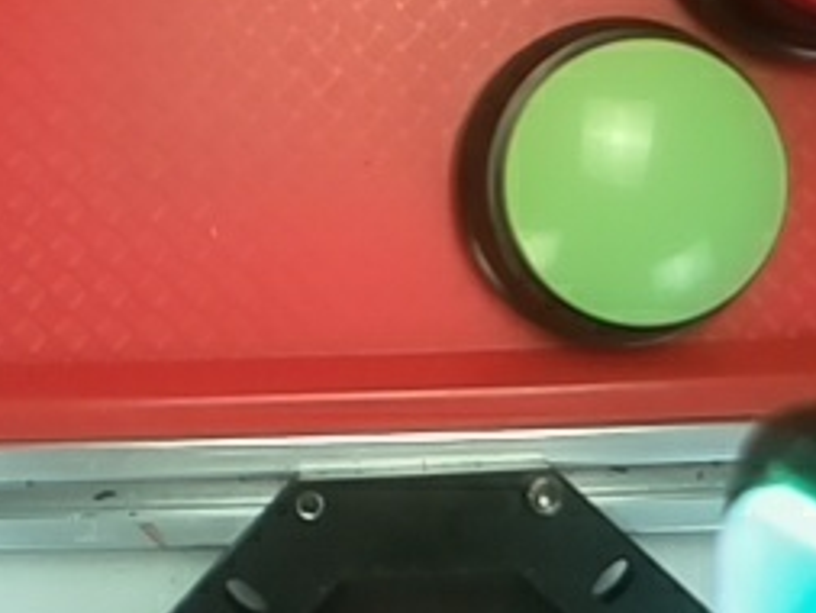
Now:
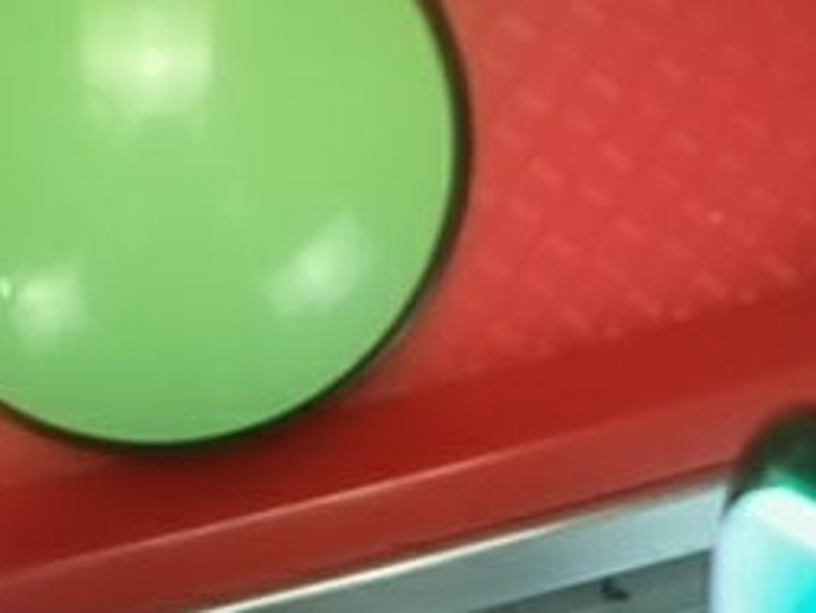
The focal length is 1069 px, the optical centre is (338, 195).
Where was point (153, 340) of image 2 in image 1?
[625, 272]
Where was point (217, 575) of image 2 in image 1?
[607, 411]
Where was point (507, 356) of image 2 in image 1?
[770, 332]
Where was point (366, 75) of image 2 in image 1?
[748, 165]
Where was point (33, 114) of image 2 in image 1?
[593, 155]
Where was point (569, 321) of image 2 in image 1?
[807, 320]
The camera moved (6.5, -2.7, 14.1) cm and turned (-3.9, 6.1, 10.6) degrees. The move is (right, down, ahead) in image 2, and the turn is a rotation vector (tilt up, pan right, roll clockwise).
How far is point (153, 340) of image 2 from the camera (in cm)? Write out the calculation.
Same point in image 1: (625, 272)
Lens distortion: small
Corrected for the turn = (625, 272) rotated by (3.9, -6.1, -10.6) degrees = (509, 156)
Parallax in x = 509 - 153 = 356 px
Pixels from centre = 509 - 338 = 171 px
Depth = (focal length * move right - pixels from centre * move ahead) / parallax = (1069 * 6.5 - 171 * 14.1) / 356 = (6948.5 - 2411.1) / 356 = 4537.4 / 356 = 12.7 cm
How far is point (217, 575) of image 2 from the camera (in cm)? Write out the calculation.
Same point in image 1: (607, 411)
Lens distortion: small
Corrected for the turn = (607, 411) rotated by (3.9, -6.1, -10.6) degrees = (514, 292)
Parallax in x = 514 - 217 = 297 px
Pixels from centre = 514 - 338 = 176 px
Depth = (focal length * move right - pixels from centre * move ahead) / parallax = (1069 * 6.5 - 176 * 14.1) / 297 = (6948.5 - 2481.6) / 297 = 4466.9 / 297 = 15.0 cm
